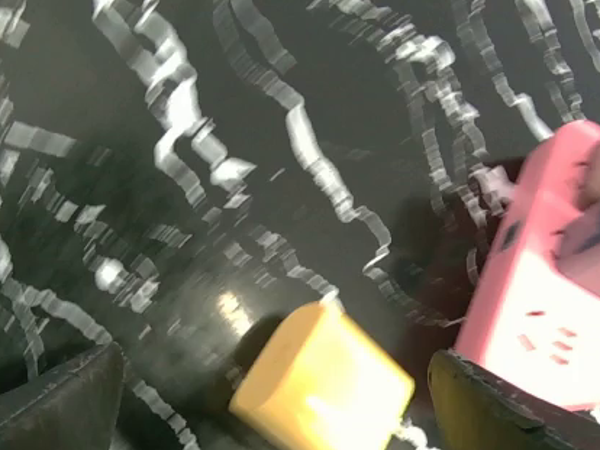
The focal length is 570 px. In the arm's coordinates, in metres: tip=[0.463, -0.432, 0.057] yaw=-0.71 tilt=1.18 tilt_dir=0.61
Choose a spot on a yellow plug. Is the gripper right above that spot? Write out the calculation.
Yellow plug: at (319, 389)
Where the gripper would land: (215, 379)
Error right in the picture ≈ 0.020 m
Error up in the picture ≈ -0.004 m
Picture right, in the arm's axes = (cos(yaw), sin(yaw)) = (cos(-0.71), sin(-0.71)) = (0.758, -0.652)
Picture up, in the arm's axes = (-sin(yaw), cos(yaw)) = (0.652, 0.758)
Move = error right × picture right + error up × picture up = 0.020 × (0.758, -0.652) + (-0.004) × (0.652, 0.758) = (0.013, -0.016) m
Target = tip + move = (0.463, -0.432) + (0.013, -0.016) = (0.476, -0.448) m
Length of the move = √(0.013² + (-0.016)²) = 0.021 m
Lined up (within 0.02 m)? 0.021 ≥ 0.02, so no
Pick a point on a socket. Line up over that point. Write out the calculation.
Socket: at (587, 319)
Where the gripper would land: (215, 379)
Error right in the picture ≈ 0.139 m
Error up in the picture ≈ 0.029 m
Picture right, in the arm's axes = (cos(yaw), sin(yaw)) = (cos(-0.71), sin(-0.71)) = (0.758, -0.652)
Picture up, in the arm's axes = (-sin(yaw), cos(yaw)) = (0.652, 0.758)
Move = error right × picture right + error up × picture up = 0.139 × (0.758, -0.652) + 0.029 × (0.652, 0.758) = (0.124, -0.069) m
Target = tip + move = (0.463, -0.432) + (0.124, -0.069) = (0.587, -0.501) m
Length of the move = √(0.124² + (-0.069)²) = 0.142 m
Already lined up (within 0.02 m)? 0.142 ≥ 0.02, so no
